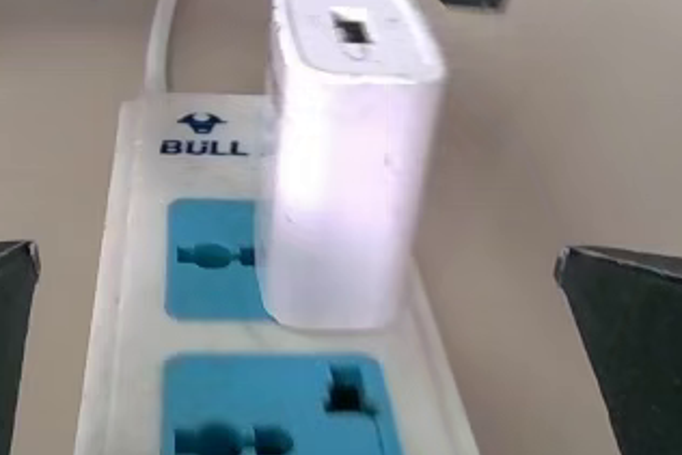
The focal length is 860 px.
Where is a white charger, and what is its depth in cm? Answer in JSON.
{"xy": [359, 74], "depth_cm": 12.2}
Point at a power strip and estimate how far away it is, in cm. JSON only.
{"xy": [186, 145], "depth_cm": 18.9}
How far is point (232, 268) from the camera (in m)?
0.156
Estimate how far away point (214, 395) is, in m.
0.131
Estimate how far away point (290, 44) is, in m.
0.130
